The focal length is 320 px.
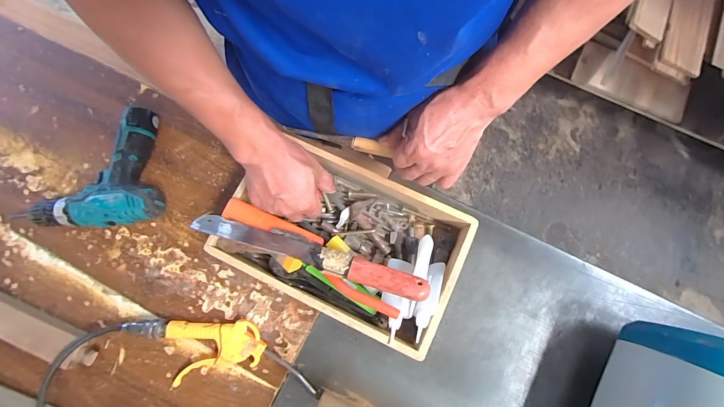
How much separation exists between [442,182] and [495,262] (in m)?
0.17

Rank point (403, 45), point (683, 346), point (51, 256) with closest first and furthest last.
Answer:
point (403, 45), point (683, 346), point (51, 256)

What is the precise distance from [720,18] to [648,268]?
34.51 inches

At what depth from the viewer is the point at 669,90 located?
1202 millimetres

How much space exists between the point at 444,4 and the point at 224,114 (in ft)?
0.79

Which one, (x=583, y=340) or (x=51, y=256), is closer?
(x=583, y=340)

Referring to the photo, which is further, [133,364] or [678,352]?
[133,364]

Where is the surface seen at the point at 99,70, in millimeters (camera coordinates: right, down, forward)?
(-493, -249, 598)

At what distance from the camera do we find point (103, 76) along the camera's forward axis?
0.59 metres

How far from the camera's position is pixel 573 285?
1.561 ft

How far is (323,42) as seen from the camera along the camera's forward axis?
0.27 m

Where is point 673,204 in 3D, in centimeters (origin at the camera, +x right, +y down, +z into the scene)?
(127.4, 0.3, 130.3)

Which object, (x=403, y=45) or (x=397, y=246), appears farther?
(x=397, y=246)

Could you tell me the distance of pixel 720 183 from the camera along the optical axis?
1.32m

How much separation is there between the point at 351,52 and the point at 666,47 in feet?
4.00

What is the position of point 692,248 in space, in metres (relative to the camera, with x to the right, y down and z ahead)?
(1.293, 0.178, 1.249)

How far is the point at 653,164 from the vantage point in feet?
4.40

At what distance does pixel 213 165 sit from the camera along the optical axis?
1.753 ft

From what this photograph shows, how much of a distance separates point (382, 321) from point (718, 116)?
64.35 inches

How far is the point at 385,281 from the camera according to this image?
1.241 ft

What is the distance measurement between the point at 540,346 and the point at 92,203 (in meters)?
0.68

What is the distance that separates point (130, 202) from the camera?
473 mm

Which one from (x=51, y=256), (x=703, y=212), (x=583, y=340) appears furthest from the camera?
(x=703, y=212)
